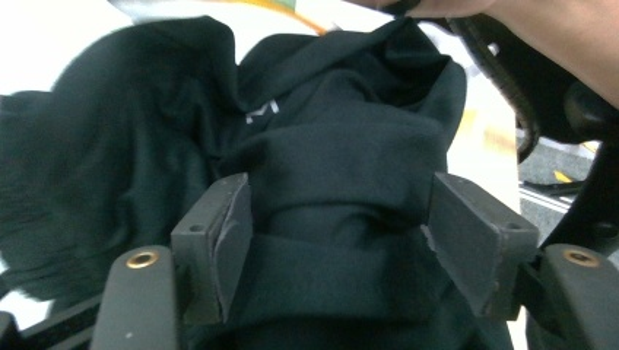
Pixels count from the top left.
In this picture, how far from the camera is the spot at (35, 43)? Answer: Estimated at 25.3cm.
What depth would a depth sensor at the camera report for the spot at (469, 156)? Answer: Estimated at 26.0cm.
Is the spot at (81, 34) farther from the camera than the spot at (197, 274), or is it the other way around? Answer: The spot at (81, 34) is deeper.
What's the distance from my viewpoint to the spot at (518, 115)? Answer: Around 25.1cm.
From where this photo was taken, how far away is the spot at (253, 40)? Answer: Looks like 31.3cm.
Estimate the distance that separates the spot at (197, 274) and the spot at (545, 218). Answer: That's roughly 134.3cm.
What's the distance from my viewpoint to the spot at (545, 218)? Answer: Approximately 110.1cm.
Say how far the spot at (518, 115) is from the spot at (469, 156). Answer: Looks like 4.9cm.
